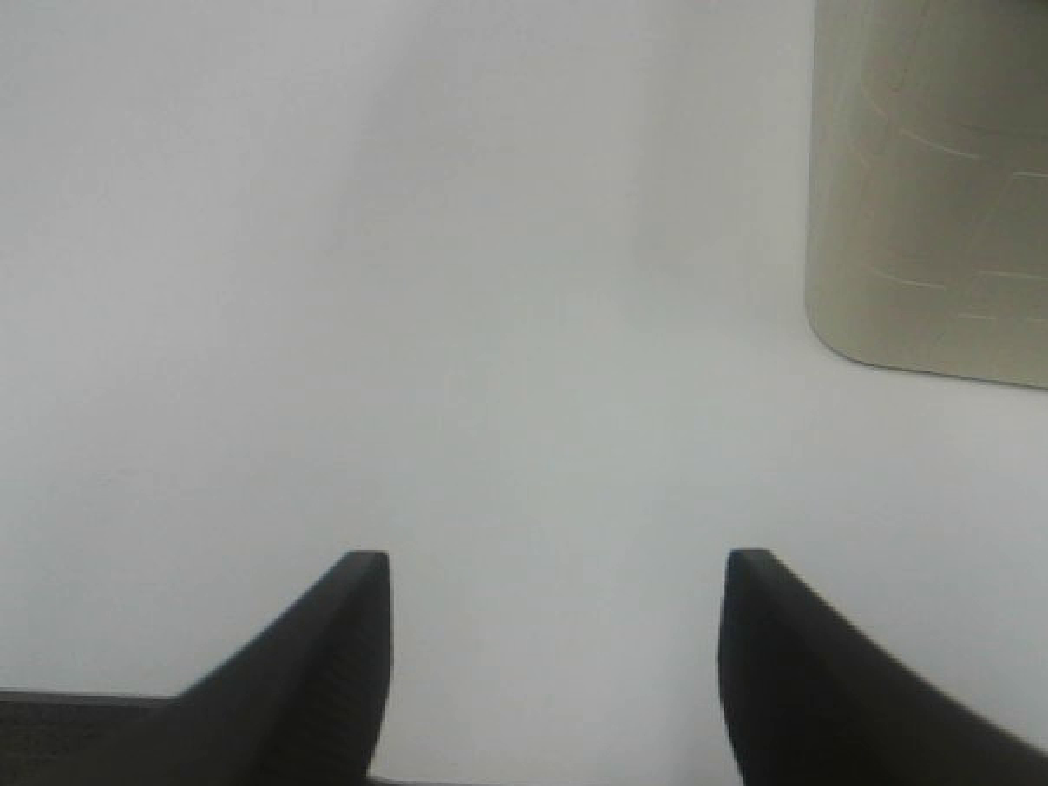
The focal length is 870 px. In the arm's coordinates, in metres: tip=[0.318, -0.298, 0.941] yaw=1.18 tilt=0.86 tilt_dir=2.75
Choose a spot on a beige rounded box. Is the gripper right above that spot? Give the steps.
Beige rounded box: pixel (963, 193)
Going straight down, the gripper lands at: (544, 757)
Offset right in the picture: about 0.134 m
Offset up in the picture: about 0.156 m
Picture right, in the arm's axes = (cos(yaw), sin(yaw)) = (cos(1.18), sin(1.18)) = (0.381, 0.925)
Picture up, in the arm's axes = (-sin(yaw), cos(yaw)) = (-0.925, 0.381)
Move = offset right * picture right + offset up * picture up = 0.134 * (0.381, 0.925) + 0.156 * (-0.925, 0.381) = (-0.093, 0.183) m
New position = tip + move = (0.318, -0.298) + (-0.093, 0.183) = (0.225, -0.115) m
Distance to move = sqrt((-0.093)^2 + 0.183^2) = 0.205 m
Lined up (within 0.02 m)? 0.205 >= 0.02, so no
